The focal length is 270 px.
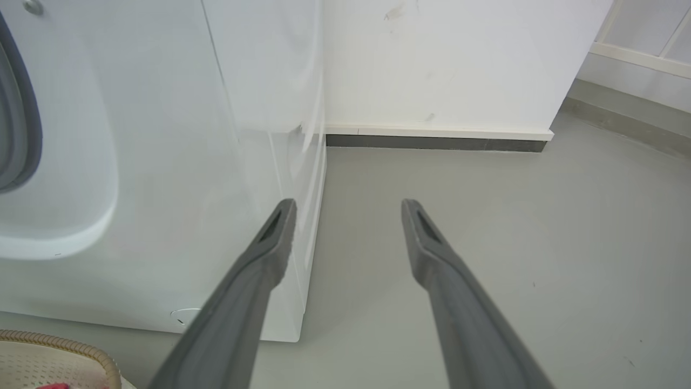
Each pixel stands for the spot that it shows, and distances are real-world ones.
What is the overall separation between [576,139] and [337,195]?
0.86m

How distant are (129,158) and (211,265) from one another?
0.13 m

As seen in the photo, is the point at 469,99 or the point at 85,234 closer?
the point at 85,234

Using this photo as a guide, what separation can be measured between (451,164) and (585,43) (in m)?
0.42

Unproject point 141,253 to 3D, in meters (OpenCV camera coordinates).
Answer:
(-0.191, 0.058, 0.245)

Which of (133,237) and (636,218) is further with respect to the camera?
(636,218)

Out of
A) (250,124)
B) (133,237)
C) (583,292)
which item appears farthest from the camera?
(583,292)

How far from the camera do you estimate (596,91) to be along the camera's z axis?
3.435ft

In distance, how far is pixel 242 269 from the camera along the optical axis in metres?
0.07

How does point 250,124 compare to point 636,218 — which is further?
point 636,218

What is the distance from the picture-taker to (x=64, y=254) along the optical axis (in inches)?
10.14

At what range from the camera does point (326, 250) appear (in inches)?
22.18

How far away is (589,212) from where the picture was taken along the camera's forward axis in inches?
25.25

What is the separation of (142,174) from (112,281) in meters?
0.20

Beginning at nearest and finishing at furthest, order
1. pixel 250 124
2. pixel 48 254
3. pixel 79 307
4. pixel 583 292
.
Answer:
pixel 250 124
pixel 48 254
pixel 79 307
pixel 583 292

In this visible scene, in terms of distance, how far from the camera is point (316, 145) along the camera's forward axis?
528 mm

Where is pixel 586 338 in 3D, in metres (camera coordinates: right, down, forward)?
(0.410, 0.248, 0.424)

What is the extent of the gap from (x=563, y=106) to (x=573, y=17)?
1.918 feet

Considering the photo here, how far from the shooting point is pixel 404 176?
74.0 centimetres

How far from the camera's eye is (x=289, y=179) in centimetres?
30.1

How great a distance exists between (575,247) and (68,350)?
0.87 metres

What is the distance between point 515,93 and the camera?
70.1cm

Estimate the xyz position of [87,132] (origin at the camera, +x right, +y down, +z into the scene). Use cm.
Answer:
(-18.0, -4.2, 18.0)
